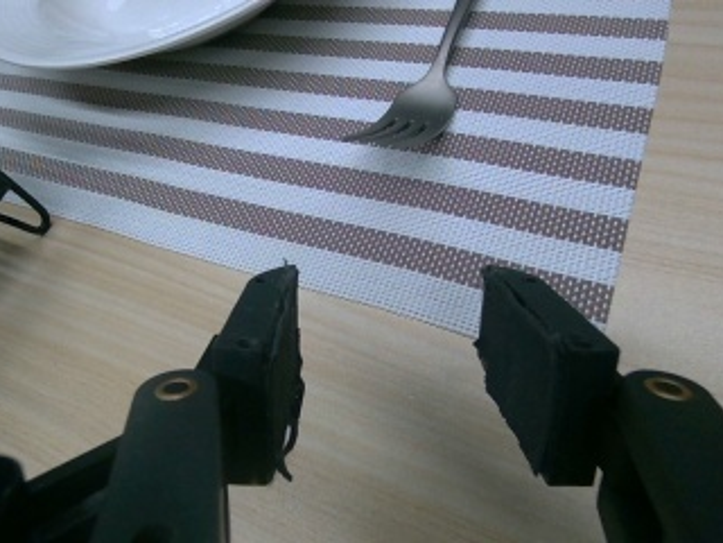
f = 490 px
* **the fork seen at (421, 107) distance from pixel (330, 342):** 9 centimetres.
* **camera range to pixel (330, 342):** 14 centimetres.
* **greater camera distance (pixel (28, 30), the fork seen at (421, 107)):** Pixel (28, 30).
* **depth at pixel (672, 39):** 17 centimetres.
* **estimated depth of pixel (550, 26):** 19 centimetres.
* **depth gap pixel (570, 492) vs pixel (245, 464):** 4 centimetres.
